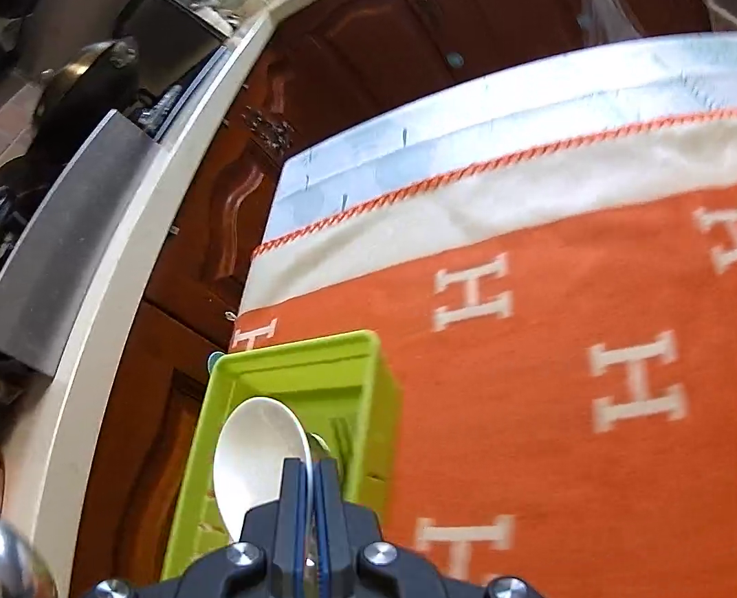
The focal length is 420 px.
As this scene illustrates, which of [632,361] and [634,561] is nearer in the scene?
[634,561]

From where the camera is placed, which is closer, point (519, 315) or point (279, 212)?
point (519, 315)

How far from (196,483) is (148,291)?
0.763 feet

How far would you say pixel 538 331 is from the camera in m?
0.21

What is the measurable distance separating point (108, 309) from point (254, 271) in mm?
134

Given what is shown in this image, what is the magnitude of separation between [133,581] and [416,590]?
0.34 meters

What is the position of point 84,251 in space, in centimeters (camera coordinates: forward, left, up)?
(35.6, 28.3, 5.8)

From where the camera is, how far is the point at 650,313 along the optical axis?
181 mm

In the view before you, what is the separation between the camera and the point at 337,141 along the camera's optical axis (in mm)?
438

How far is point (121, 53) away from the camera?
0.55 meters

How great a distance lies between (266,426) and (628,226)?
0.22 metres

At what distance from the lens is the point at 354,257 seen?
31.2 cm

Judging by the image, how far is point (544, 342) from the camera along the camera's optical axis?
0.669ft

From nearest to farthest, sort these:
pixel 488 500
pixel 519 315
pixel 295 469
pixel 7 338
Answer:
pixel 295 469 → pixel 488 500 → pixel 519 315 → pixel 7 338

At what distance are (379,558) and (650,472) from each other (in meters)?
0.14

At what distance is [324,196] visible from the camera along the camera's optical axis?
15.16 inches

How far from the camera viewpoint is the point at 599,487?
15.2 cm

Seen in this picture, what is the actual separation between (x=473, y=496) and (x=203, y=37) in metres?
0.99

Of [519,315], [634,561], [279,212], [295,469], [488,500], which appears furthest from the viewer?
[279,212]

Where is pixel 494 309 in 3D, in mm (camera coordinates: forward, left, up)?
(229, -71, -5)

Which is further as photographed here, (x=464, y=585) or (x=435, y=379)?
(x=435, y=379)

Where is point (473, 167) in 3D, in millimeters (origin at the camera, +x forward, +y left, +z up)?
(300, -80, 100)

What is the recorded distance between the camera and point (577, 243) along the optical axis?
0.735ft
